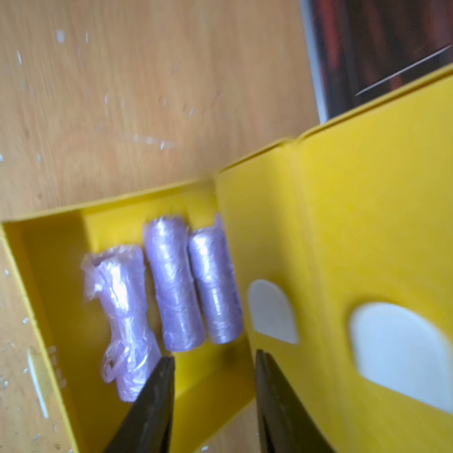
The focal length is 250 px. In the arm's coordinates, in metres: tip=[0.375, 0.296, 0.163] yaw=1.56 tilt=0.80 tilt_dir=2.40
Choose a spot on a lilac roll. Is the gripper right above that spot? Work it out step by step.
Lilac roll: pixel (165, 231)
Spot straight below the gripper: (122, 309)
Error right in the picture ≈ 0.033 m
Error up in the picture ≈ 0.057 m
Picture right, in the arm's axes = (cos(yaw), sin(yaw)) = (cos(1.56), sin(1.56)) = (0.011, 1.000)
Picture up, in the arm's axes = (-sin(yaw), cos(yaw)) = (-1.000, 0.011)
Move = error right * picture right + error up * picture up = 0.033 * (0.011, 1.000) + 0.057 * (-1.000, 0.011) = (-0.057, 0.034) m
New position = tip + move = (0.375, 0.296) + (-0.057, 0.034) = (0.318, 0.330) m
Distance to move = sqrt((-0.057)^2 + 0.034^2) = 0.066 m
Lined up (within 0.02 m)? 0.066 >= 0.02, so no
